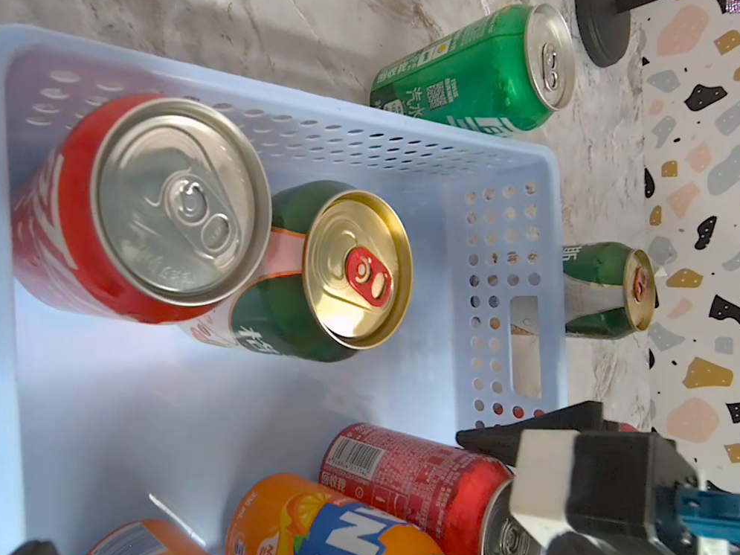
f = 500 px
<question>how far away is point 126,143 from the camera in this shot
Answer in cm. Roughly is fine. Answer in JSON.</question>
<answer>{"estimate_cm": 12}</answer>
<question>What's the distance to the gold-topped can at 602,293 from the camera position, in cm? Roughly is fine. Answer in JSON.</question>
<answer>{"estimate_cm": 36}</answer>
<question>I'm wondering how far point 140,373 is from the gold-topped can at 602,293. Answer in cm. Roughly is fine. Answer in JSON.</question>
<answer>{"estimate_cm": 29}</answer>
